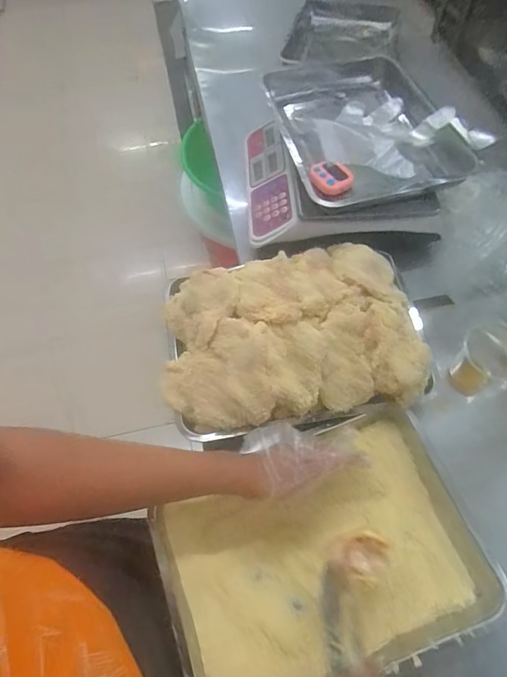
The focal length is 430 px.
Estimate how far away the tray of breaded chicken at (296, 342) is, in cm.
61.9
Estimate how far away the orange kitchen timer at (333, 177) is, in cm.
71.9
